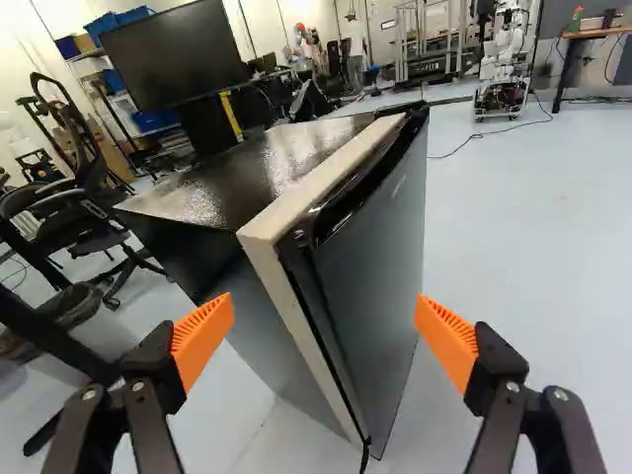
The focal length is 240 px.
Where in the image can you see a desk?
[596, 33]

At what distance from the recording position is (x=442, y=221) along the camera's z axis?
1.440m

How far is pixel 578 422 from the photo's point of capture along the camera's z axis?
0.284 ft

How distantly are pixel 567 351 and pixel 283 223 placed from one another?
1.069m

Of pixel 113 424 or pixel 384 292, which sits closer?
pixel 113 424

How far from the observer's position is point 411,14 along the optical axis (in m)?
5.250

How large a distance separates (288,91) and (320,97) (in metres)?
0.982

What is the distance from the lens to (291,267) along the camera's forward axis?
0.223m

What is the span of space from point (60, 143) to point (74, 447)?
4107mm

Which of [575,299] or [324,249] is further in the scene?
[575,299]

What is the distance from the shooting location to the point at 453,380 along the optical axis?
0.432 feet

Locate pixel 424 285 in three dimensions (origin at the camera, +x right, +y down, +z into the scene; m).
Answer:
(0.454, 0.178, 1.089)

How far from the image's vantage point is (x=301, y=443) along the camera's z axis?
2.378ft

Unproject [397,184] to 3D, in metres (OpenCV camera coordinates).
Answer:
(0.109, -0.096, 0.359)

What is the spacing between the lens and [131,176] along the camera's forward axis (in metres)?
3.971

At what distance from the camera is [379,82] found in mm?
6115

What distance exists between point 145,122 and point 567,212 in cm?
503.1

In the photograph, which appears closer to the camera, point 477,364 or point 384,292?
point 477,364
